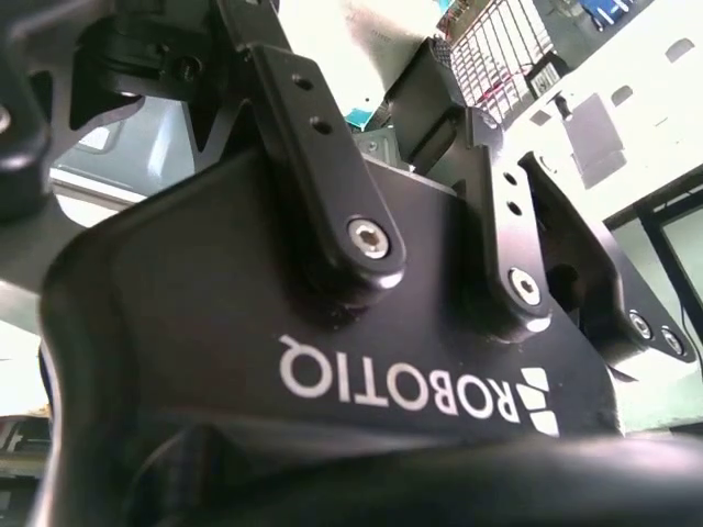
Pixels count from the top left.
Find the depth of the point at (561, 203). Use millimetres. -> 127 mm or so.
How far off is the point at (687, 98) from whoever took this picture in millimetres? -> 339 mm from the camera.
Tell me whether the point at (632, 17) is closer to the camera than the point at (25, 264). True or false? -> false
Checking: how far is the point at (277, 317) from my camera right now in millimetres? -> It's roughly 68 mm from the lens.
